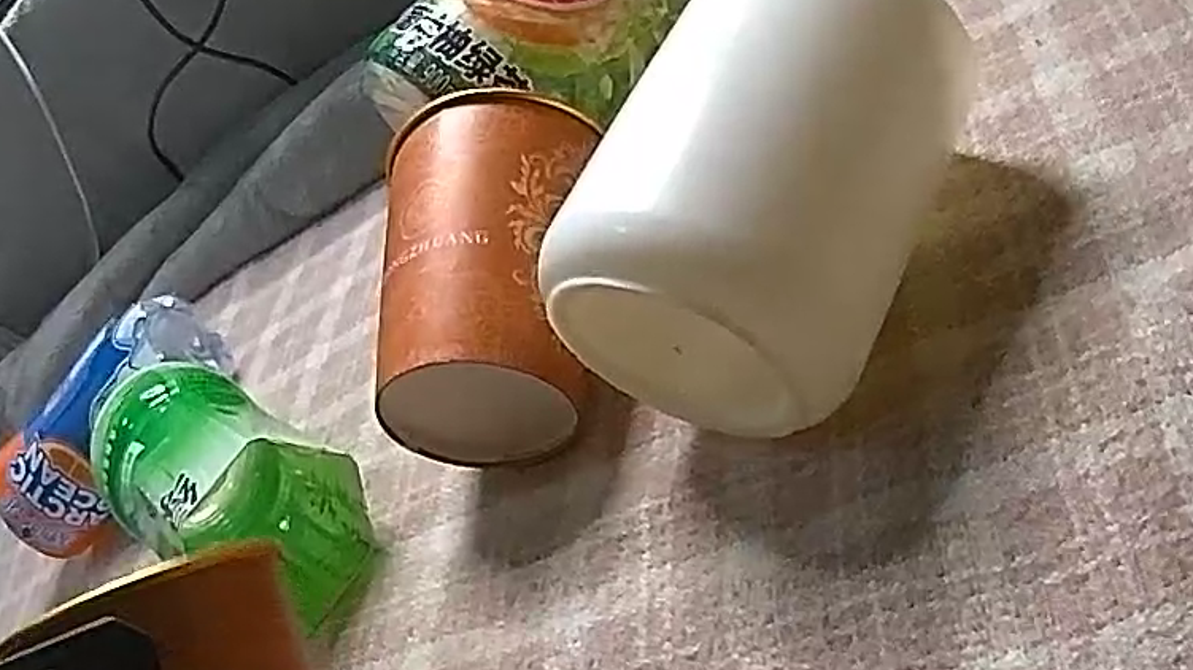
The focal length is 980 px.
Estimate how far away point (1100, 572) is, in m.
0.16
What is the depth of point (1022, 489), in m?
0.18
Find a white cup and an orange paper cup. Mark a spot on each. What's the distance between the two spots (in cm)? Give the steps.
White cup: at (733, 238), depth ≈ 17.0 cm
Orange paper cup: at (477, 381), depth ≈ 22.6 cm
Offset in the image plane ≈ 6.4 cm
Depth offset = 22.6 − 17.0 = 5.6 cm
Straight-line distance = √(offset in the image plane² + depth offset²) = √(6.4² + 5.6²) = 8.5 cm
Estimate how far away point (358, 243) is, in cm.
40.3
